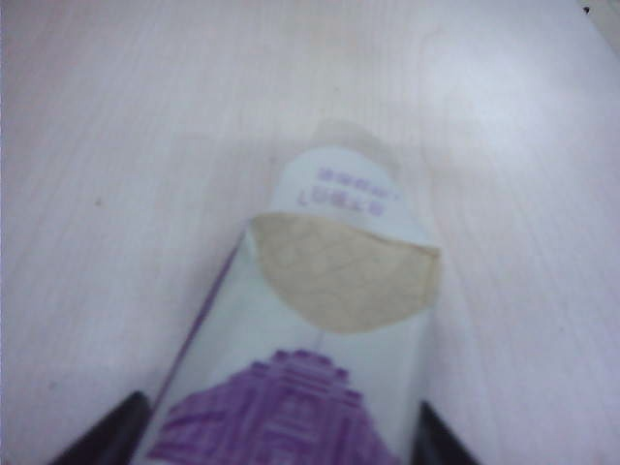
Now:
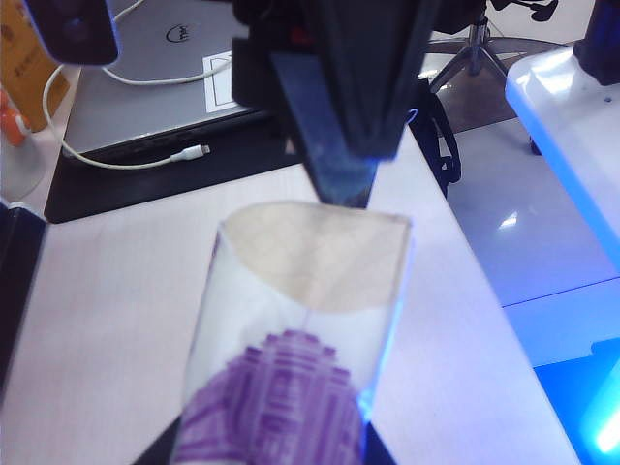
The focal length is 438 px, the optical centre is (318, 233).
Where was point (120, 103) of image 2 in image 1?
out of view
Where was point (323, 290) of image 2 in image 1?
moved
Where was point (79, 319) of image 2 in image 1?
out of view
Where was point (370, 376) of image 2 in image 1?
moved
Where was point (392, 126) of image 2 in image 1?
moved
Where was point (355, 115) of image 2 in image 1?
moved
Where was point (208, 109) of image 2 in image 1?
out of view
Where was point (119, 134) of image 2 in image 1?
out of view
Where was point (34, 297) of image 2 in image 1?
out of view
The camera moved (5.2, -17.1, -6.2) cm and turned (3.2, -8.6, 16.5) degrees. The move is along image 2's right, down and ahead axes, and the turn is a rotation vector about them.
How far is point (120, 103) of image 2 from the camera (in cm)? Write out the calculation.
Same point in image 1: out of view, so can't triangulate
Estimated depth ≈ 41.9 cm
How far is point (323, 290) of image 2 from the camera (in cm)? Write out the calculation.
Same point in image 1: it moved, so can't triangulate
Estimated depth ≈ 8.9 cm
